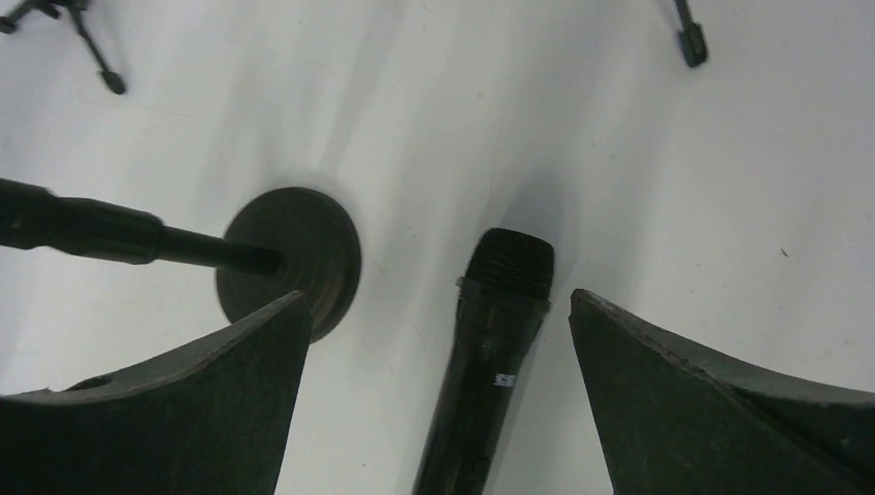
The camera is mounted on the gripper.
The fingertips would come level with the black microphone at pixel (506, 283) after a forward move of 4.3 cm.
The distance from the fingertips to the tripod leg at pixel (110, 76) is 41.2 cm.
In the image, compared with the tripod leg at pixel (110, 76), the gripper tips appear lower.
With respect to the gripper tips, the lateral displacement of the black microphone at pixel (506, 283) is 3.2 cm to the right.
